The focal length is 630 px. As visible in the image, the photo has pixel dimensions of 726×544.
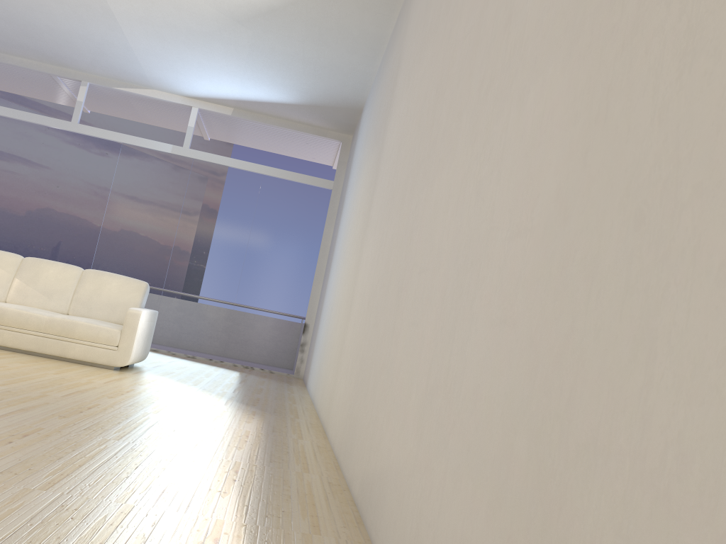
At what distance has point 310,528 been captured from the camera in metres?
2.16

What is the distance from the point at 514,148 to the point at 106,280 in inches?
217

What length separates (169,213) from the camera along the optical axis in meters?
8.79

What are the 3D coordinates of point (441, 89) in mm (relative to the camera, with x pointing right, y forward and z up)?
(328, 2636, 765)

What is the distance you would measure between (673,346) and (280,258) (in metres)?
8.35

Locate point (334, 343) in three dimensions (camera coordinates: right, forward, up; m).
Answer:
(-0.23, 5.10, -0.58)

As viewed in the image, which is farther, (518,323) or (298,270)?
(298,270)

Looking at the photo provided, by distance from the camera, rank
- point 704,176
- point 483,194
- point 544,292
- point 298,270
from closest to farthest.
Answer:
point 704,176 → point 544,292 → point 483,194 → point 298,270

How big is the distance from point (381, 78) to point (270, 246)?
3631mm

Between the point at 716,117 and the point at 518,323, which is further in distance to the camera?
the point at 518,323

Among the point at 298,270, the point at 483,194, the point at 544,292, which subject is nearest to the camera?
the point at 544,292

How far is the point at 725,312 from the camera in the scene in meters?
0.66

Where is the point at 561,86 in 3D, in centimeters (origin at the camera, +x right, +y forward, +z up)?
(40, 127, 37)

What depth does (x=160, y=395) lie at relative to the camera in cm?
457

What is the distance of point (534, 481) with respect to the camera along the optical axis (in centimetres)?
102

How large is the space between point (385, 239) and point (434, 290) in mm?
1404

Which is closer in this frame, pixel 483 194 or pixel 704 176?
pixel 704 176

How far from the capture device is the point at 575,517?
0.87m

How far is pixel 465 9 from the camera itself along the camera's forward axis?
2.47 m

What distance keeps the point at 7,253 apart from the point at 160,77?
3.37 metres

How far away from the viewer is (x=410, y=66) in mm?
3873

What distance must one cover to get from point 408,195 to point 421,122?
364 millimetres

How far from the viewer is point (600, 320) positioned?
0.92 metres
